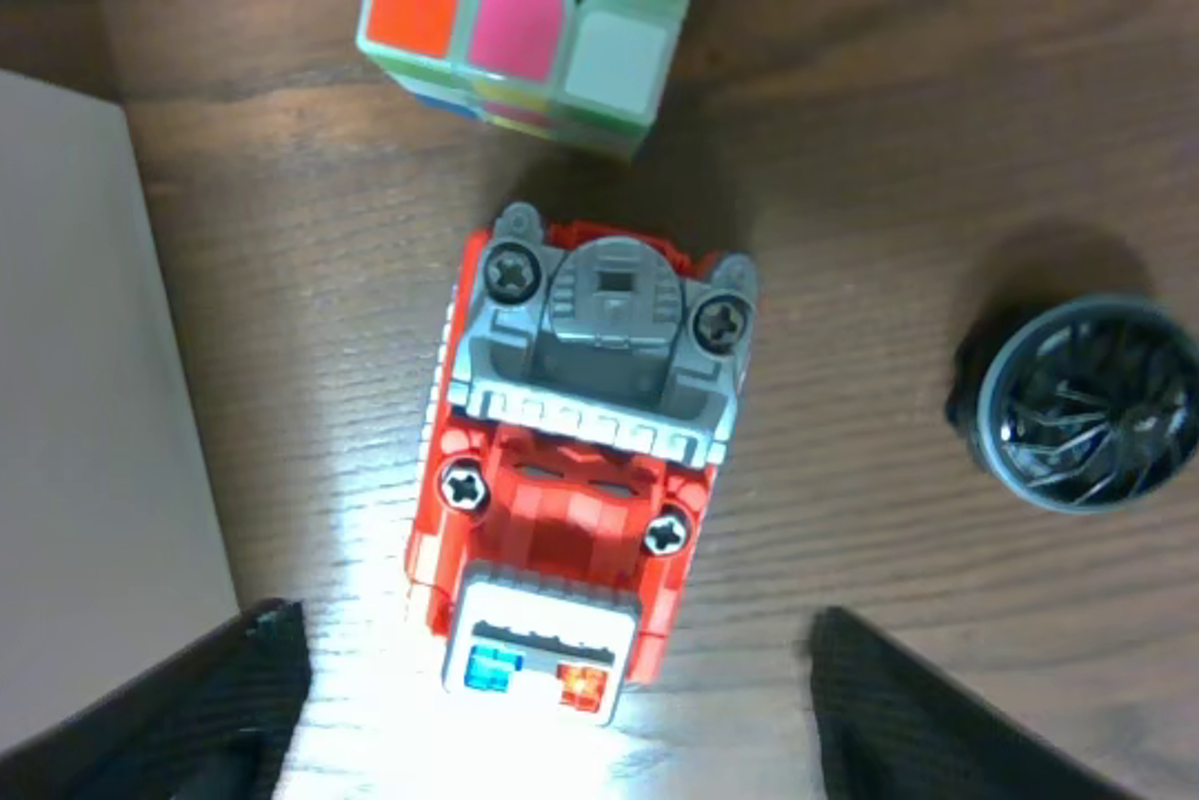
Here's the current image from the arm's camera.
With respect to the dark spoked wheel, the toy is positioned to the left in the frame.
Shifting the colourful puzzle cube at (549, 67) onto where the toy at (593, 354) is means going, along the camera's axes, 0.8 cm right, 5.0 cm down and 0.8 cm forward.
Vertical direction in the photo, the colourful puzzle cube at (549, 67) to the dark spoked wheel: down.
